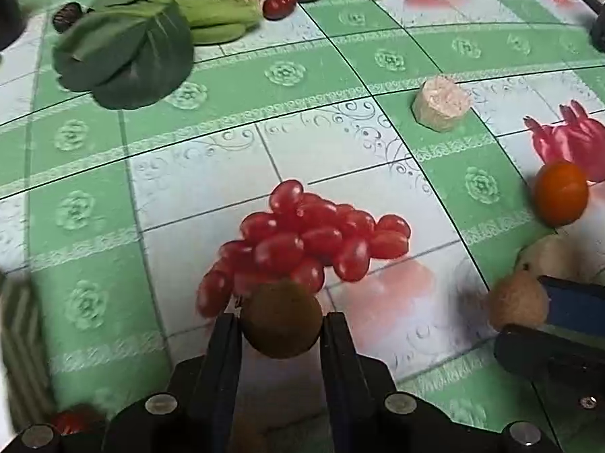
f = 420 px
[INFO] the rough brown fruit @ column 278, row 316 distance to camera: 11.3 cm.
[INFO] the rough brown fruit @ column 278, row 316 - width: 2.3 cm.
